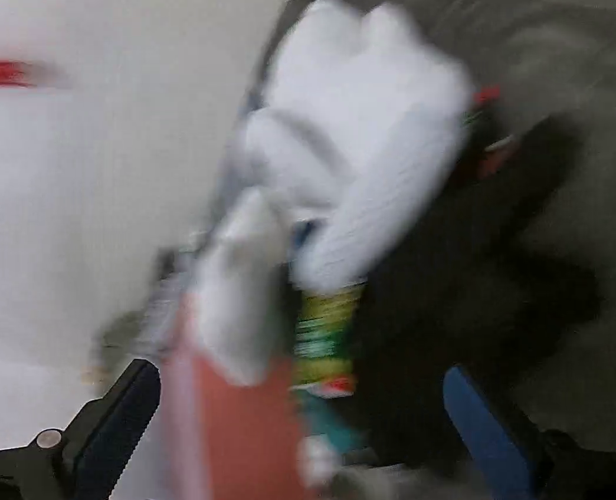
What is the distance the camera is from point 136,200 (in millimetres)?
865

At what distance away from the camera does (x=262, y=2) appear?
55.6cm

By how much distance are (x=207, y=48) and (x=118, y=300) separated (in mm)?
965

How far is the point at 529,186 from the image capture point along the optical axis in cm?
16.1

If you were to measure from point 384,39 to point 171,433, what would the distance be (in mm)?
709

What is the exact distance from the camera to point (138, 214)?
90.9 centimetres

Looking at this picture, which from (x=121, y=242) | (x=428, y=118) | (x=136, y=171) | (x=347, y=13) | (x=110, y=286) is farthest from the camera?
(x=110, y=286)

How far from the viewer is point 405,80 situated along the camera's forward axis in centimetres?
20.2

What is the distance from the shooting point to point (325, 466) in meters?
0.314

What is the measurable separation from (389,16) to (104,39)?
58.8 centimetres

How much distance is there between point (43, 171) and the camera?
2.308ft

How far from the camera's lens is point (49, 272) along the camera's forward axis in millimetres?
988

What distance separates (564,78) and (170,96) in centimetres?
71.7

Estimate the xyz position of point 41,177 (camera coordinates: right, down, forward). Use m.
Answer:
(-0.665, -0.186, 0.714)

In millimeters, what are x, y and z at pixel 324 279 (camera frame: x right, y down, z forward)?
(11, 19, 238)

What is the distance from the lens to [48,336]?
1286mm

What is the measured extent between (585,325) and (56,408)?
2007mm

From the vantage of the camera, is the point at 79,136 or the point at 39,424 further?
the point at 39,424

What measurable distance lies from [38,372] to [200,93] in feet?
5.497

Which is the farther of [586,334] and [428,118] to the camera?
[428,118]

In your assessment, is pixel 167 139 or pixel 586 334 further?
pixel 167 139

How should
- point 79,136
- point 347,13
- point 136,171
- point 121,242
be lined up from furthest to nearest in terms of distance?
1. point 121,242
2. point 136,171
3. point 79,136
4. point 347,13

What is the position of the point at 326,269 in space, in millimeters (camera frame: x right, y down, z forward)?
(12, 12, 235)
